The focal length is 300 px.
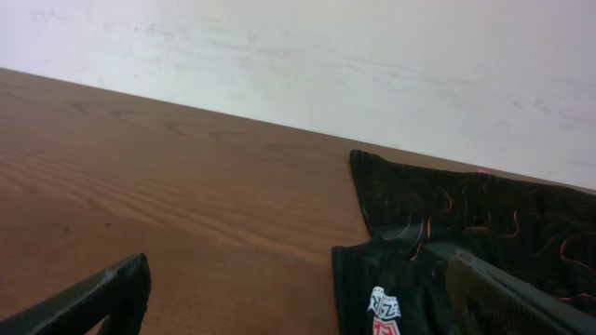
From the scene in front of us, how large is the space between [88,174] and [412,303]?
16.52 inches

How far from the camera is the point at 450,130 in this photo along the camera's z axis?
0.56 metres

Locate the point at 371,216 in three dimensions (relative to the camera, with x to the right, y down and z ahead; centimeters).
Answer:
(10.0, 6.6, 39.8)

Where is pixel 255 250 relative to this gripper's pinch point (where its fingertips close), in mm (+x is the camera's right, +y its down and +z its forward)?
(-42, 56, 229)

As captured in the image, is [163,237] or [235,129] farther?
[235,129]

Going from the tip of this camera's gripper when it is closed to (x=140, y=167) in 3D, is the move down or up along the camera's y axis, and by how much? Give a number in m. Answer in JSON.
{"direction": "up", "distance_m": 0.032}

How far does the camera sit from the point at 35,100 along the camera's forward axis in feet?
1.87

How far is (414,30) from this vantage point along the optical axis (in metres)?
0.50

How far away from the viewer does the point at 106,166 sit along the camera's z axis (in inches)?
16.56

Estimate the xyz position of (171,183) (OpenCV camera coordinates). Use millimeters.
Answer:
(-166, 24, 405)

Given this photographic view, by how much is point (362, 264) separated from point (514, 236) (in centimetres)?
22.7

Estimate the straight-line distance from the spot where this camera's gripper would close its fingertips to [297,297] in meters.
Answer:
0.21

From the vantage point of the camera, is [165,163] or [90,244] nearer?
[90,244]

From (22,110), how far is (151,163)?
0.30 m

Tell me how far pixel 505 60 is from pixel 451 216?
28.2 centimetres

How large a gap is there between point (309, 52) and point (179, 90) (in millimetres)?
287

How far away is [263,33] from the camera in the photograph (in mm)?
547

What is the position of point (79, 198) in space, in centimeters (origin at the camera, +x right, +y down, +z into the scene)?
(-25.6, 3.9, 35.6)

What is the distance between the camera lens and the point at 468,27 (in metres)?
0.48

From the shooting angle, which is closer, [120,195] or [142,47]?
[120,195]

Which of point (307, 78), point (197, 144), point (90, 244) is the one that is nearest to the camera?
point (90, 244)

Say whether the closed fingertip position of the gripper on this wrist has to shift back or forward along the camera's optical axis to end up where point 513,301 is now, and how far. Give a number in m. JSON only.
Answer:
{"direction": "back", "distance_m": 0.029}

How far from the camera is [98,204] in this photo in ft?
1.16

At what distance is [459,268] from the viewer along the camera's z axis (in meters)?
0.09

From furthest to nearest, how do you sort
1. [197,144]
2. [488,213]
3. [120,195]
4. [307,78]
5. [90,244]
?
[307,78], [197,144], [488,213], [120,195], [90,244]

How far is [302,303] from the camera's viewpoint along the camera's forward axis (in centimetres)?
27.7

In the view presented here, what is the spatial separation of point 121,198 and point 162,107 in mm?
307
